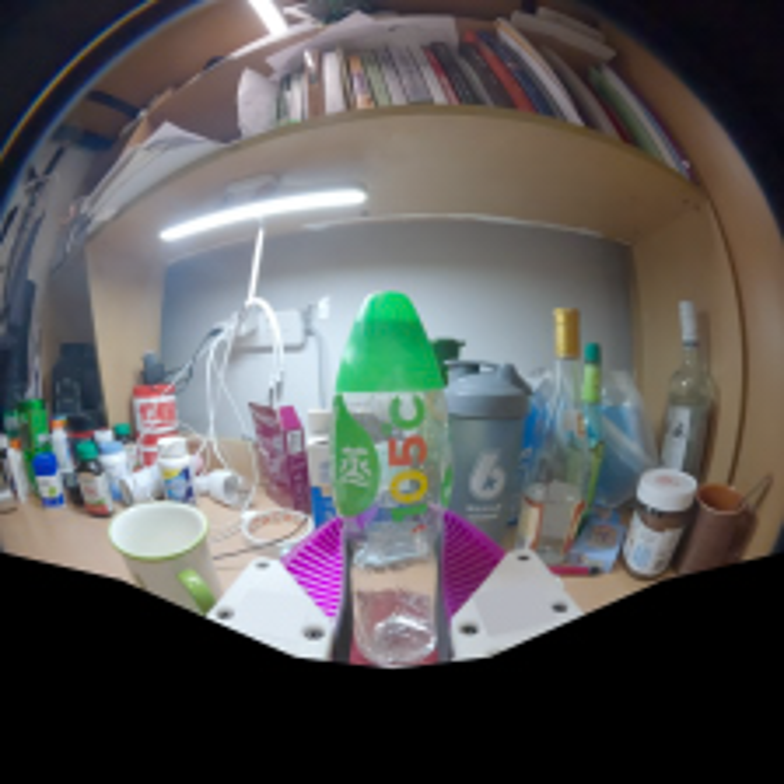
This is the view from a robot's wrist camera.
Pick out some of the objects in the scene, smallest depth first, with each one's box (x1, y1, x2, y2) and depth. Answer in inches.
glass bottle: [518, 308, 592, 564], 10.4 in
gray shaker bottle: [444, 360, 532, 542], 10.6 in
white light bar: [161, 189, 368, 242], 11.6 in

